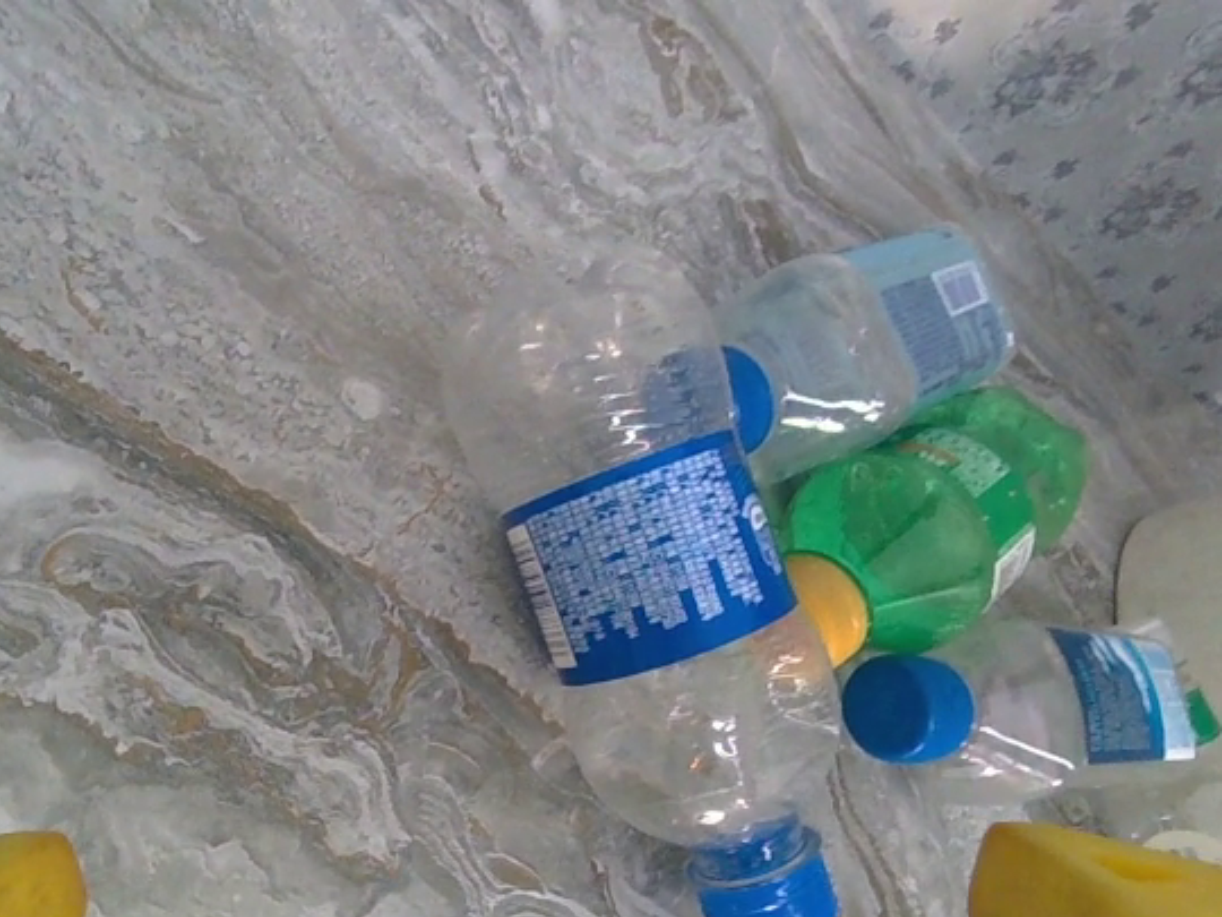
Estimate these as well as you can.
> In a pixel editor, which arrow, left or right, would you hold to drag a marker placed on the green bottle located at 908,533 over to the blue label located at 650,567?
left
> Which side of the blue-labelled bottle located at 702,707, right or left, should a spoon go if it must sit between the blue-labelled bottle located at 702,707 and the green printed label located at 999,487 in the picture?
right
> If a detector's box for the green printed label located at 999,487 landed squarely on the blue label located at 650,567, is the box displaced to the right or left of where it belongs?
left
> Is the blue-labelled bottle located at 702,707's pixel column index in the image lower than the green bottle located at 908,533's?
yes
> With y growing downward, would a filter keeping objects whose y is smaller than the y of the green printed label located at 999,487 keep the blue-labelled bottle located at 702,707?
no
